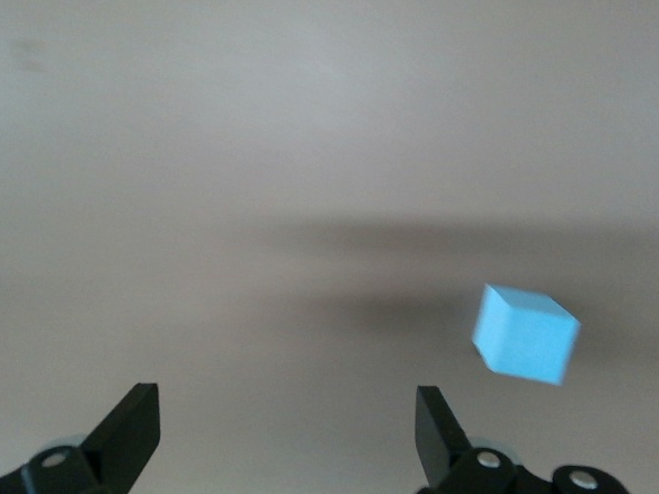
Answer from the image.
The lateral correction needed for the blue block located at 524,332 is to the right.
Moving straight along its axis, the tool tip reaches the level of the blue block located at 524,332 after 210 millimeters.
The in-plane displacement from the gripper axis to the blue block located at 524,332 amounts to 190 millimeters right and 47 millimeters down.
